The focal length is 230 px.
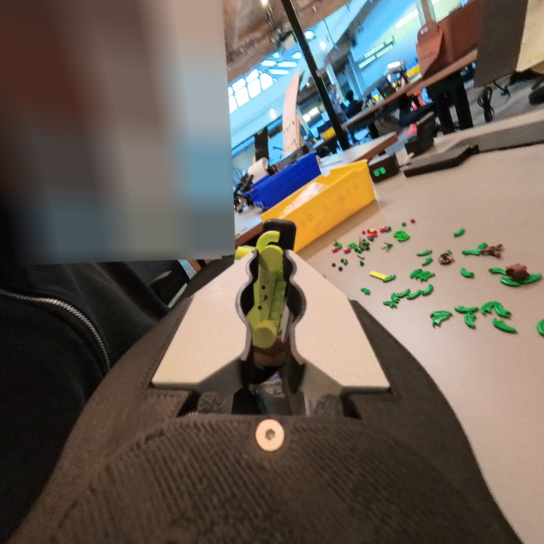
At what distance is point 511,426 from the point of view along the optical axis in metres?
0.157

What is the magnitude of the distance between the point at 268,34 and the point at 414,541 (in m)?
7.056

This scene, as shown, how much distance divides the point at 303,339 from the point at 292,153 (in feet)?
4.431

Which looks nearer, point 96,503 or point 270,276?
point 96,503

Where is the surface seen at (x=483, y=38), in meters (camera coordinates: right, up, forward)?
(0.318, 0.351, 0.357)

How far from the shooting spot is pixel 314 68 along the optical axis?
148.3 centimetres

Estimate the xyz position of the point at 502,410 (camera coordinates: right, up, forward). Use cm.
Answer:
(16.3, -9.8, 16.5)

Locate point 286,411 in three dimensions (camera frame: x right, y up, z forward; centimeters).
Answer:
(1.6, -16.0, 26.8)

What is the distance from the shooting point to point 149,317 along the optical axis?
11.50 inches

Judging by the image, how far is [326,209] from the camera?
1.969 ft

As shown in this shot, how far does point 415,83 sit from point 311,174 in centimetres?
173.6

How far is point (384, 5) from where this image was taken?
4897 millimetres

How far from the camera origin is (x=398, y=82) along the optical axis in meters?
2.253

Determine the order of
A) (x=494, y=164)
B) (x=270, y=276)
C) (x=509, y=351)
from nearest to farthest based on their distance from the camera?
1. (x=270, y=276)
2. (x=509, y=351)
3. (x=494, y=164)

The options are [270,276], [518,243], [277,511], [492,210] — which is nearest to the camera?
[277,511]

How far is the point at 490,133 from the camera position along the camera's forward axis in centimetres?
55.7

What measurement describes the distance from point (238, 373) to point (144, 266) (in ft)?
4.621

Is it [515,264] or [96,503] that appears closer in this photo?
[96,503]

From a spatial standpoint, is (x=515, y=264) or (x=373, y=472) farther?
(x=515, y=264)

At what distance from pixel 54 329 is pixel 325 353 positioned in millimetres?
194

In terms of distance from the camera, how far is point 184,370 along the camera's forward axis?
0.218 ft

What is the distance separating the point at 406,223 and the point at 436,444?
1.510 feet

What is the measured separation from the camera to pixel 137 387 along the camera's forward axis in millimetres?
62
